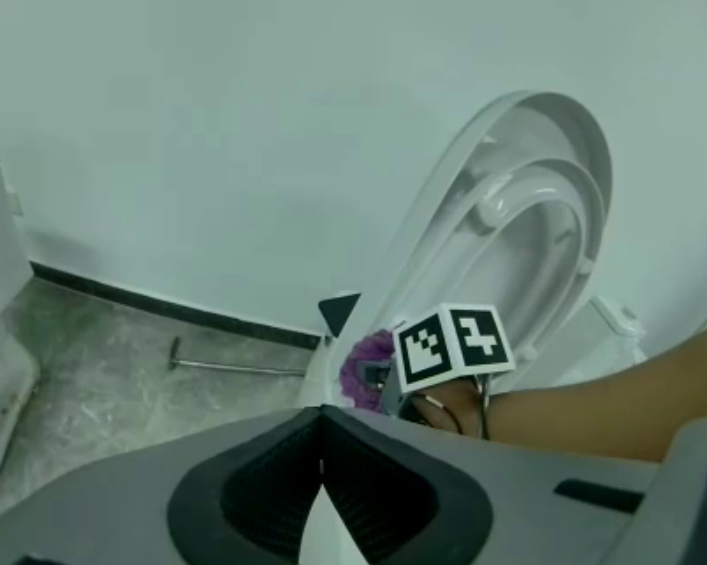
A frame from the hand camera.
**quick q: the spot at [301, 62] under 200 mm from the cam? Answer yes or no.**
no

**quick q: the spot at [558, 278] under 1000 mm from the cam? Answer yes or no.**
yes

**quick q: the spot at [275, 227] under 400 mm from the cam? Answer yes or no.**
no

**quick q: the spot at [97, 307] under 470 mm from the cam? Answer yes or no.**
no

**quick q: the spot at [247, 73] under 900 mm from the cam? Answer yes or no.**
yes

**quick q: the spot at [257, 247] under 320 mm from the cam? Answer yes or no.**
no

